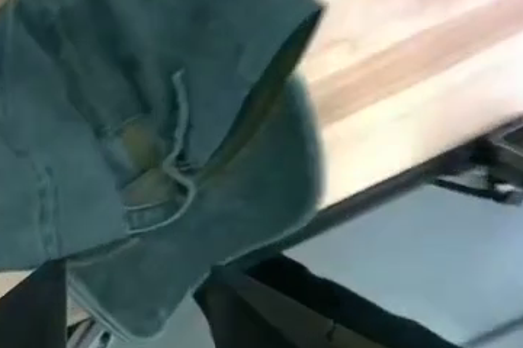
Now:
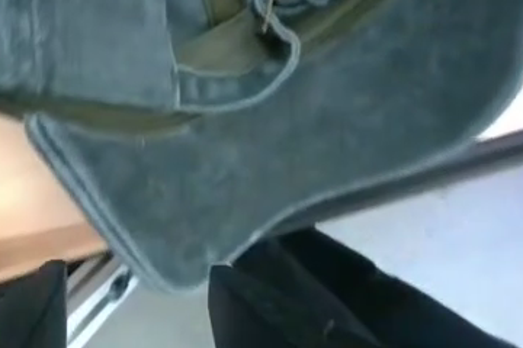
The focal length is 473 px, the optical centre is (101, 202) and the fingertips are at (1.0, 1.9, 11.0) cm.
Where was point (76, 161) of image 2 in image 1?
[77, 283]
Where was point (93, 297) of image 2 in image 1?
out of view
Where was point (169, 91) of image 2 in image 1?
[122, 227]
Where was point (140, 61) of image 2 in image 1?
[104, 218]
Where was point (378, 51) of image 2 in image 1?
[243, 177]
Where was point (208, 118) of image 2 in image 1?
[148, 232]
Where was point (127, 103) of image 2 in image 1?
[101, 244]
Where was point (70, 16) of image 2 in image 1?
[64, 208]
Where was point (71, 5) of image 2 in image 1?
[64, 202]
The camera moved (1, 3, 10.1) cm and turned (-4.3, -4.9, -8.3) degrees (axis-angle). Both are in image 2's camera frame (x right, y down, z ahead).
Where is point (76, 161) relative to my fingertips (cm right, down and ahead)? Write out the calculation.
In image 1: (77, 283)
Lens distortion: small
Corrected for the turn = (77, 283) rotated by (4.3, 4.9, 8.3) degrees = (109, 246)
Disparity in y = 246 - 161 = 85 px
Pixels from centre = 246 - 202 = 44 px
Depth = (focal length * move down - pixels from centre * move ahead) / disparity = (473 * 3 - 44 * 10.1) / 85 = (1419 - 444.4) / 85 = 974.6 / 85 = 11.5 cm
Right of the camera = (x - centre x) * depth / focal length = (76 - 101) * 11.5 / 473 = -0.6 cm
Down from the camera = (y - centre y) * depth / focal length = (161 - 202) * 11.5 / 473 = -1.0 cm
Offset = (right, down, depth) - fingertips = (-0.6, -1.0, 11.5) - (1.0, 1.9, 11.0) = (-1.6, -2.9, 0.5) cm
Between the fingers? no
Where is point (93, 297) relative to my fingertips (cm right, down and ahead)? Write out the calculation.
In image 1: out of view, so can't triangulate
Estimated depth ≈ 18.0 cm
Right of the camera = (x - centre x) * depth / focal length = (93 - 101) * 18.0 / 473 = -0.3 cm
Down from the camera = (y - centre y) * depth / focal length = (297 - 202) * 18.0 / 473 = 3.6 cm
Offset = (right, down, depth) - fingertips = (-0.3, 3.6, 18.0) - (1.0, 1.9, 11.0) = (-1.3, 1.7, 7.0) cm
Between the fingers? no
